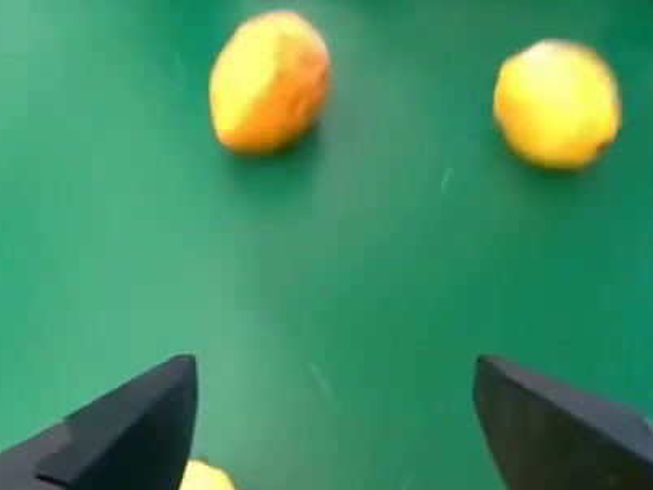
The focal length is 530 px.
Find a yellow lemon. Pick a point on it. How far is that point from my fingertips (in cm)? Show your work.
Where the fingertips would meet: at (339, 387), depth ≈ 11.0 cm
Yellow lemon: at (556, 96), depth ≈ 26.3 cm
Ahead = object depth − fingertip depth = 26.3 − 11.0 = 15.3 cm
Right of the fingertips ≈ 12.5 cm
Down from the fingertips ≈ -12.0 cm
Distance = √(ahead² + right² + down²) = √(15.3² + 12.5² + (-12.0)²) = 23.1 cm
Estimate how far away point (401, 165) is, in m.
0.29
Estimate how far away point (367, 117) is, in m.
0.31
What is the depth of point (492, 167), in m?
0.29
